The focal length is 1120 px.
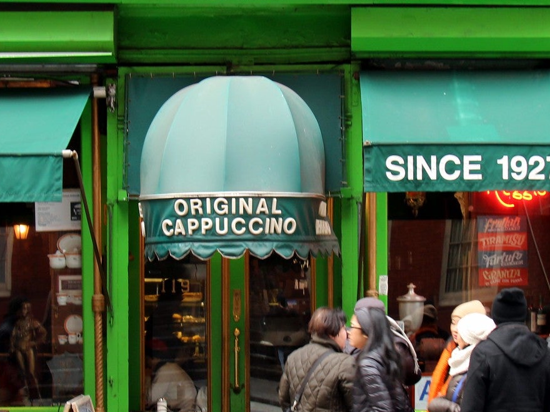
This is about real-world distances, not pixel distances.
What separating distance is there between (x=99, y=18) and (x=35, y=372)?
302 cm

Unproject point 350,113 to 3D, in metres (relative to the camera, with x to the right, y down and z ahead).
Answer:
(0.62, -0.76, 9.25)

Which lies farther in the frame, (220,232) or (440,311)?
(440,311)

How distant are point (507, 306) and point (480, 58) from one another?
3.29 m

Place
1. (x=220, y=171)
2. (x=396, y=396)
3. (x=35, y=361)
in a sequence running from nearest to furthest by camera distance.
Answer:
(x=396, y=396), (x=220, y=171), (x=35, y=361)

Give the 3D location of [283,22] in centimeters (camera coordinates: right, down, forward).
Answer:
(7, -151, 929)

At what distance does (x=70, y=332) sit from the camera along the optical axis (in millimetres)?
9445

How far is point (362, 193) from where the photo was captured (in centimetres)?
906

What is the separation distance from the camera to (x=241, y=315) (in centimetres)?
976

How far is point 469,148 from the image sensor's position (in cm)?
821

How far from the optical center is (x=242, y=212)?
7.79 metres

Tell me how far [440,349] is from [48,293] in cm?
336

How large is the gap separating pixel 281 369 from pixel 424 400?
1536 mm

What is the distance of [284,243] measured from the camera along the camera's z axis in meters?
7.85

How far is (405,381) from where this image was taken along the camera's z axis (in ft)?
24.5

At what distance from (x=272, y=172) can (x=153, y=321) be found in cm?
240

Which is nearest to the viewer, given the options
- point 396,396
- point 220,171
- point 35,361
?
point 396,396

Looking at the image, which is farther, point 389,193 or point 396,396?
point 389,193

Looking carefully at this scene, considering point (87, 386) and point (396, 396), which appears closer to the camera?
point (396, 396)

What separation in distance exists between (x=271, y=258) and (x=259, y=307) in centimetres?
44

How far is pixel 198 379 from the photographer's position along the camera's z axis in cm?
974

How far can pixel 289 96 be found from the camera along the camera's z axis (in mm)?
8622

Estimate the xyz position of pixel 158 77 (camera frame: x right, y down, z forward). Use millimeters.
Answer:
(-960, -1054, 9272)
